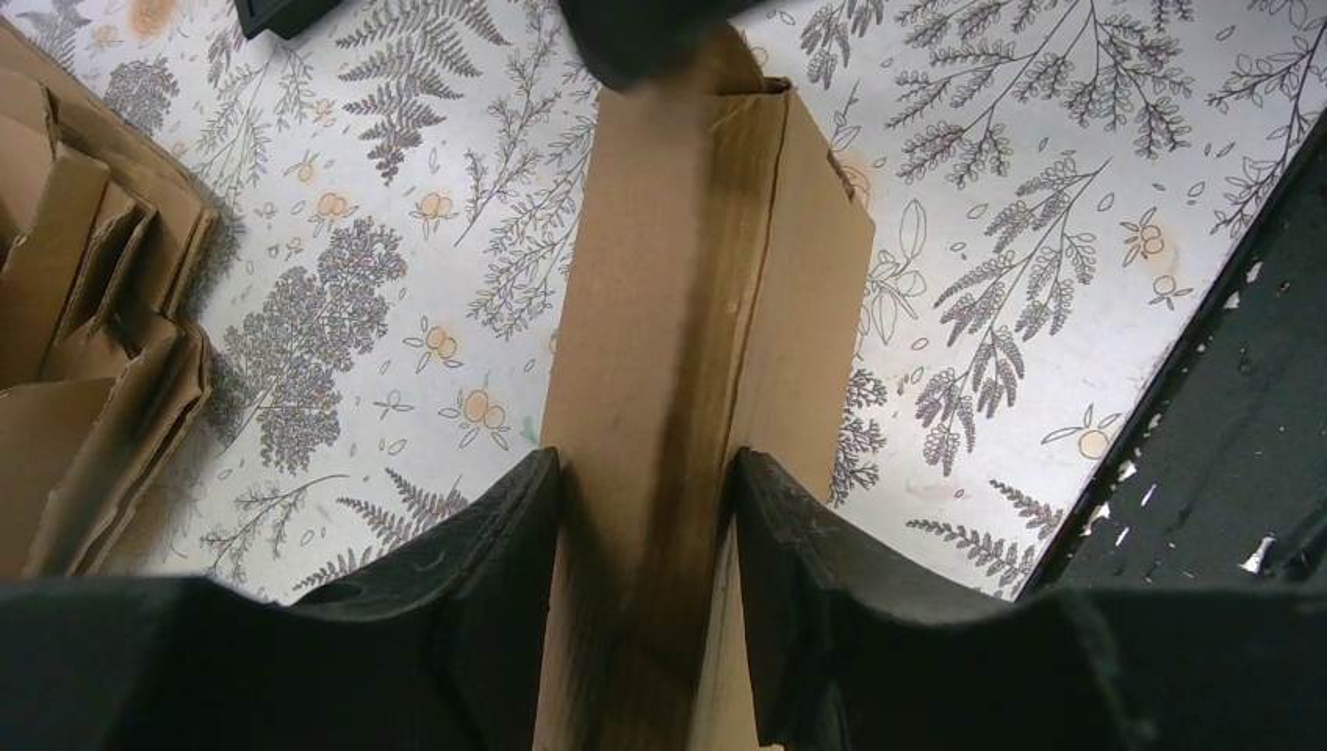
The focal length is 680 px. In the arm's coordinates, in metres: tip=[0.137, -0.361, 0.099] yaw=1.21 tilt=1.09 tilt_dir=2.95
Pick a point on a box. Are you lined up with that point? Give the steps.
Box: pixel (715, 285)
Where the gripper would land if it went straight down: (656, 467)
Error right in the picture ≈ 0.018 m
Error up in the picture ≈ 0.035 m
Picture right, in the arm's axes = (cos(yaw), sin(yaw)) = (cos(1.21), sin(1.21)) = (0.353, 0.936)
Picture up, in the arm's axes = (-sin(yaw), cos(yaw)) = (-0.936, 0.353)
Move = error right · picture right + error up · picture up = 0.018 · (0.353, 0.936) + 0.035 · (-0.936, 0.353) = (-0.026, 0.029) m
New position = tip + move = (0.137, -0.361) + (-0.026, 0.029) = (0.111, -0.332) m
Distance to move = √((-0.026)² + 0.029²) = 0.039 m
Lined up (within 0.02 m)? 0.039 ≥ 0.02, so no
